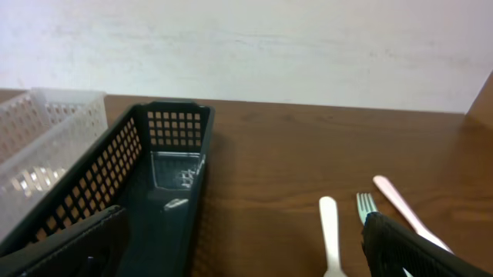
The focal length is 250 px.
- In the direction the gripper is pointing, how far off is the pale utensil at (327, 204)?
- 19.6 cm
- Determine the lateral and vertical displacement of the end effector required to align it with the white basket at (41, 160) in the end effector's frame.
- left by 22.4 cm / down by 6.5 cm
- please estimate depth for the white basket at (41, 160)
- 27.3 cm
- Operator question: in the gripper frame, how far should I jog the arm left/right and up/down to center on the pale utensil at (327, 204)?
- right by 11.1 cm / down by 14.9 cm
